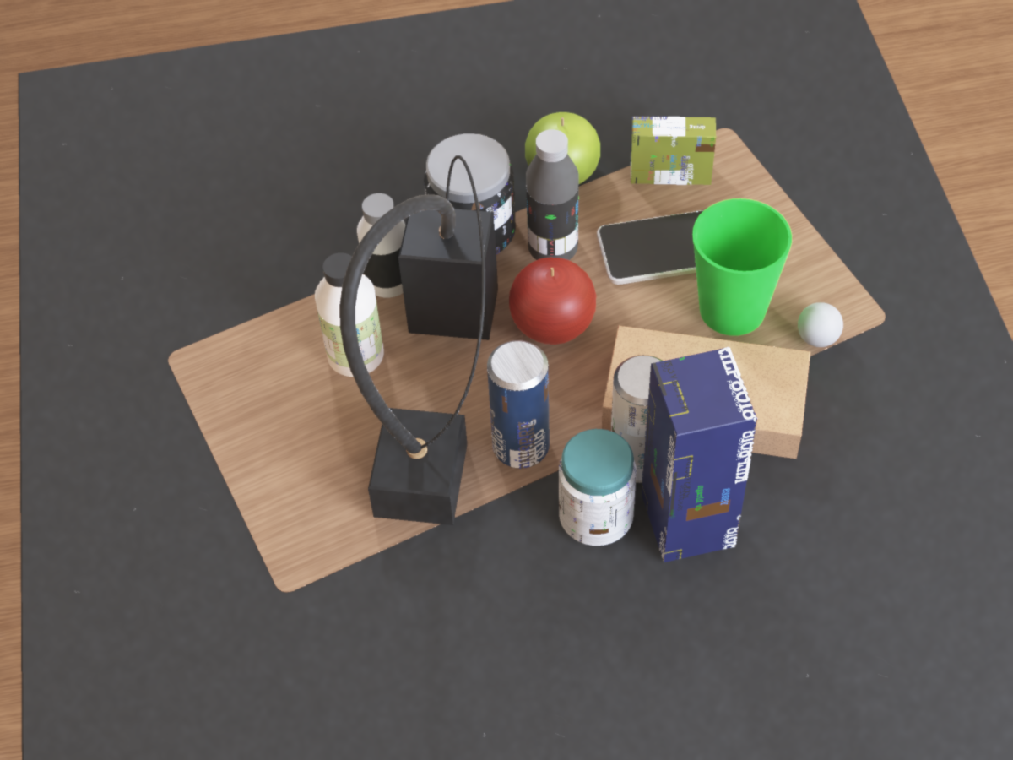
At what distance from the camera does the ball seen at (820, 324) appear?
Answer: 152 centimeters
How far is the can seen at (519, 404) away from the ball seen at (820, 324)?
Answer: 32 centimeters
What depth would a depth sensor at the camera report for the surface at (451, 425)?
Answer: 145 centimeters
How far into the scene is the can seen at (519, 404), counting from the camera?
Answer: 139 centimeters
